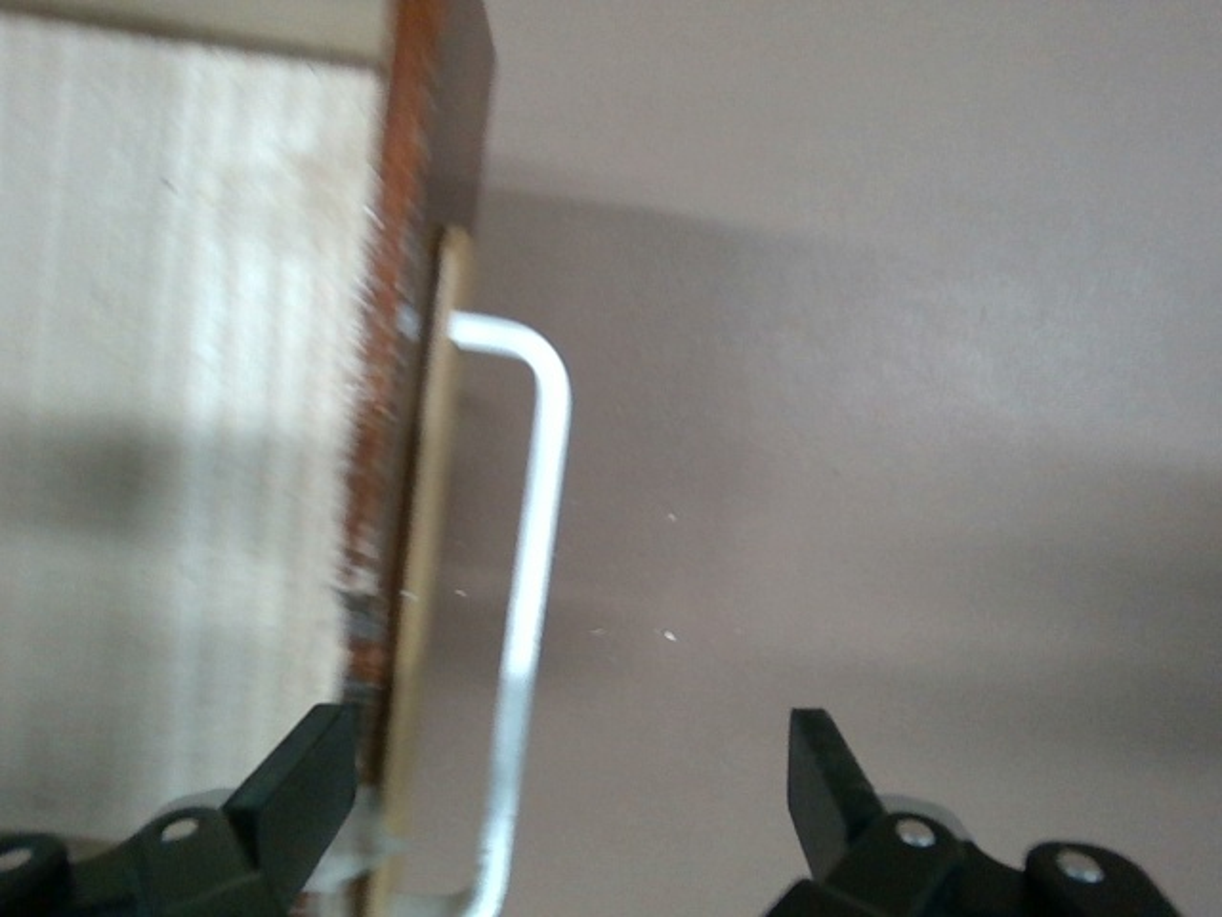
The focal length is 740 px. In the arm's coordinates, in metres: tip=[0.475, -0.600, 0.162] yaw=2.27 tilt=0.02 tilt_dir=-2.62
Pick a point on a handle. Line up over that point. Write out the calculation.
Handle: pixel (531, 575)
Going straight down, the gripper lands at: (593, 580)
Offset right in the picture ≈ -0.011 m
Offset up in the picture ≈ 0.030 m
Picture right, in the arm's axes = (cos(yaw), sin(yaw)) = (cos(2.27), sin(2.27)) = (-0.644, 0.765)
Picture up, in the arm's axes = (-sin(yaw), cos(yaw)) = (-0.765, -0.644)
Move = offset right * picture right + offset up * picture up = -0.011 * (-0.644, 0.765) + 0.030 * (-0.765, -0.644) = (-0.016, -0.028) m
New position = tip + move = (0.475, -0.600) + (-0.016, -0.028) = (0.459, -0.628) m
Length of the move = sqrt((-0.016)^2 + (-0.028)^2) = 0.032 m
Lined up to begin with (within 0.02 m)? 0.032 >= 0.02, so no
